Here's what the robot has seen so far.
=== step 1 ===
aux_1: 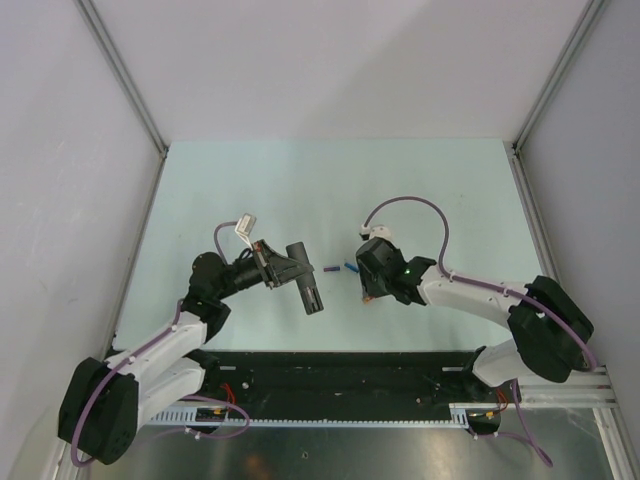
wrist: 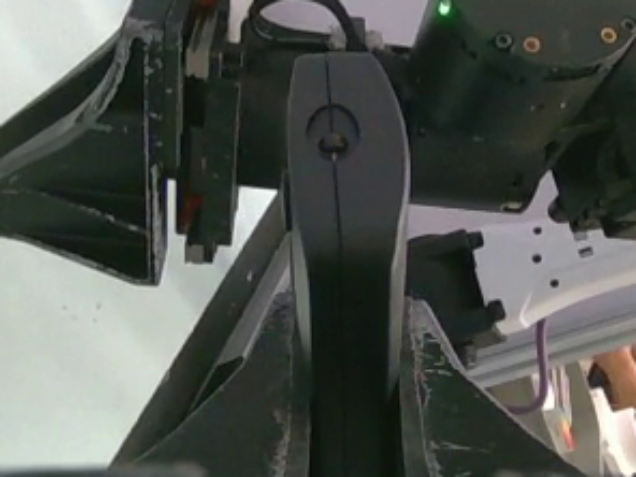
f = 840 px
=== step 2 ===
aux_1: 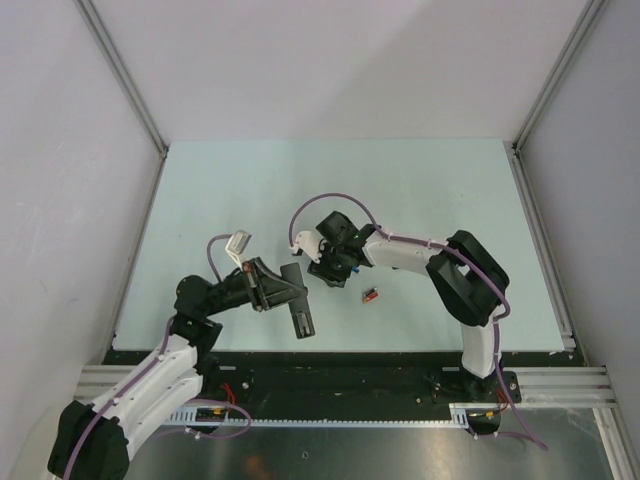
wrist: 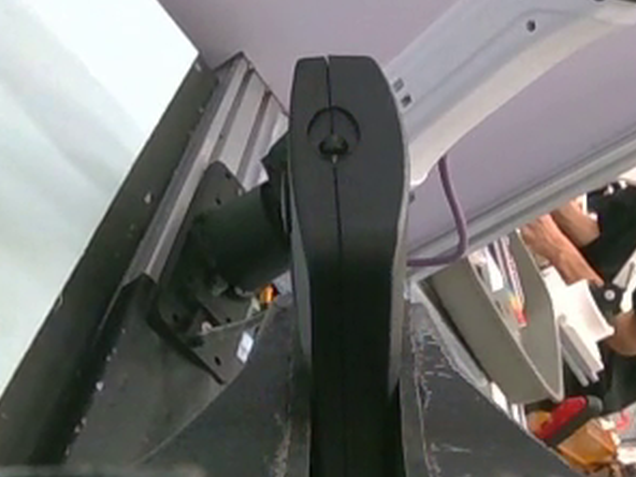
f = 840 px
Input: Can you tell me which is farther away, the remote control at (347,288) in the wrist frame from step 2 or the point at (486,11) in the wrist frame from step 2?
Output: The point at (486,11) in the wrist frame from step 2.
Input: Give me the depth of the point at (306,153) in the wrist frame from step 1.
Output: 98 millimetres.
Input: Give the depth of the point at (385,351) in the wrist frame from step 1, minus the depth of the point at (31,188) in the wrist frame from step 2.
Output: -383 millimetres.
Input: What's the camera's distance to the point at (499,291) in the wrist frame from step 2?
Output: 1100 millimetres.
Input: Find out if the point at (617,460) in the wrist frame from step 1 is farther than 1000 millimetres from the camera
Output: Yes.
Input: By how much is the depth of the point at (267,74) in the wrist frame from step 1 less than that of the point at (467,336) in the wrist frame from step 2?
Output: 727 millimetres.
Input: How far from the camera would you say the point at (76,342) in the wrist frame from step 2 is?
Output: 463 millimetres.
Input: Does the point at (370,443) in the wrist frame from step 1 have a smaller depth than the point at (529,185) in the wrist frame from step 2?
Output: Yes.
